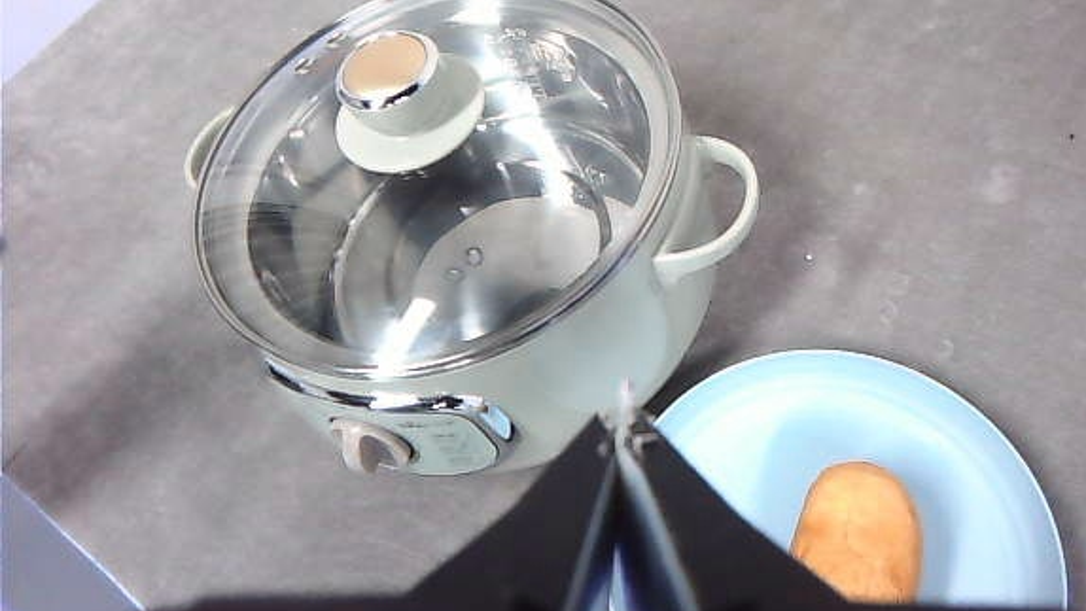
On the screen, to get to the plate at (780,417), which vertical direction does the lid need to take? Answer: down
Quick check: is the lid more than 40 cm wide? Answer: no
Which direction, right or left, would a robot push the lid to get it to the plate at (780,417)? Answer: right
